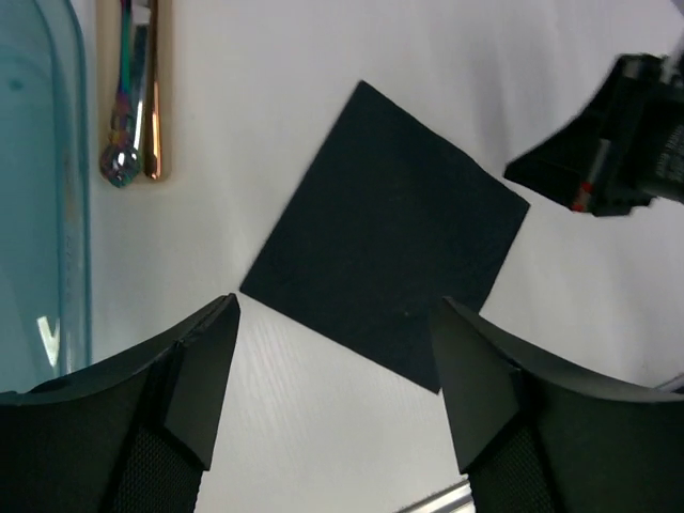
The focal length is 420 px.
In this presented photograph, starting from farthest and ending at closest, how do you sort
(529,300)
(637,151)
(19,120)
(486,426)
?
(529,300)
(19,120)
(637,151)
(486,426)

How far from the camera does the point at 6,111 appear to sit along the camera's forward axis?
27.5 cm

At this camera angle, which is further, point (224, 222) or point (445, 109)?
point (445, 109)

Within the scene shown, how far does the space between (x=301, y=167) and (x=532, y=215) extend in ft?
0.740

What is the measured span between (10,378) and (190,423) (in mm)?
251

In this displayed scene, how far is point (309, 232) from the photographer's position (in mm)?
335

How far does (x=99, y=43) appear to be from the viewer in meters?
0.291

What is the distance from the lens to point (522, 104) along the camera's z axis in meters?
0.395

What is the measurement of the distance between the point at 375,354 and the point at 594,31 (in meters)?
0.391

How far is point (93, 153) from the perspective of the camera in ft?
0.952

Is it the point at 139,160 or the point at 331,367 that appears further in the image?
the point at 331,367

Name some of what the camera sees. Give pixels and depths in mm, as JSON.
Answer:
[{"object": "utensils", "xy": [134, 96], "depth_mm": 286}, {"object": "tub", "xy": [43, 160], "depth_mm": 281}]

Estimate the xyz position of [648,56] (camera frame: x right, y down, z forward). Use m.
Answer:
(0.182, -0.121, 0.248)

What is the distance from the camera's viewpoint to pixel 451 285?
373 mm

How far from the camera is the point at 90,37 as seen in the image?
0.950ft

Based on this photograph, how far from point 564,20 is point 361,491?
0.480m

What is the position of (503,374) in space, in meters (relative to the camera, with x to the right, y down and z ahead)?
(0.035, 0.025, 0.091)

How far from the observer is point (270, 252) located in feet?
1.071
